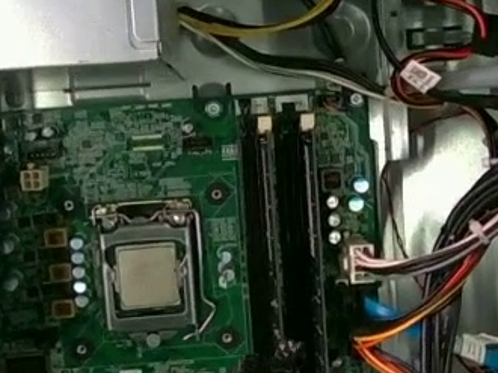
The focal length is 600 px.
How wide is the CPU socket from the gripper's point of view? Roughly 4.8 centimeters.
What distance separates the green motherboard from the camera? Roughly 30.5 centimeters.
